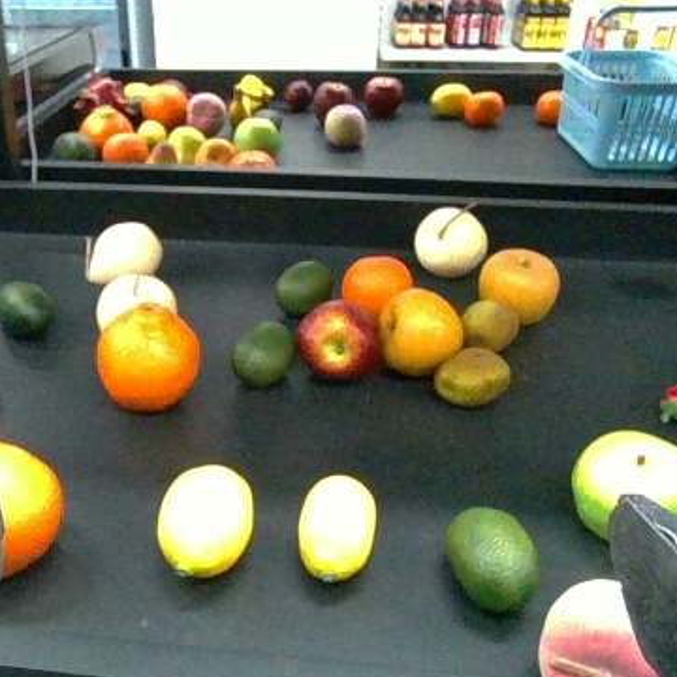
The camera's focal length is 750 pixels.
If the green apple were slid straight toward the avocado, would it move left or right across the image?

left

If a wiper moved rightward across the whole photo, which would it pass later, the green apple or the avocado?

the green apple

